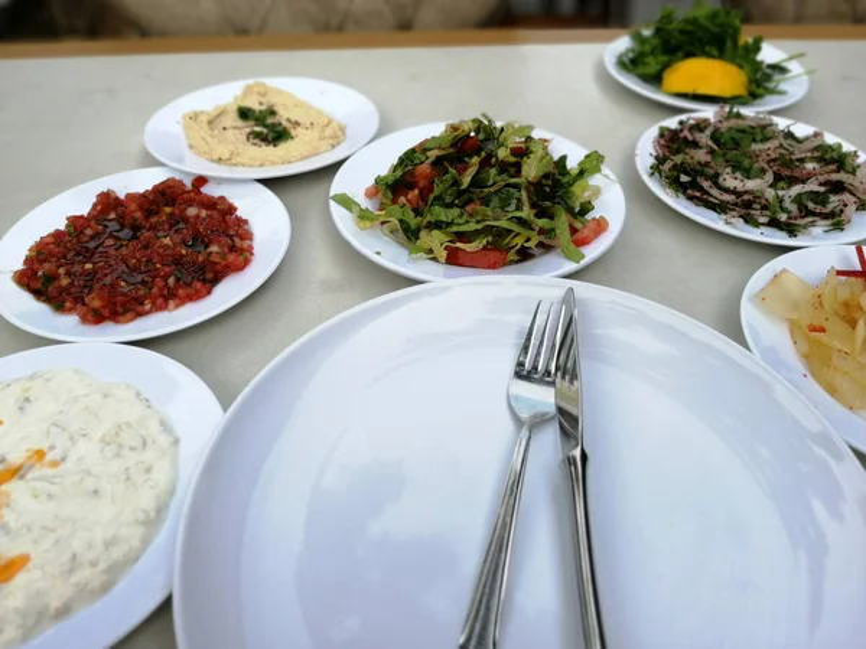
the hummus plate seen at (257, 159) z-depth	597 millimetres
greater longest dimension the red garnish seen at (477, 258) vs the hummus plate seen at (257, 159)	the hummus plate
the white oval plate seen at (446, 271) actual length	183 millimetres
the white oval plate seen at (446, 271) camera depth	505 millimetres
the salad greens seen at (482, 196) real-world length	166 millimetres
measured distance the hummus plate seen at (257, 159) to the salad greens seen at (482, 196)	166 millimetres
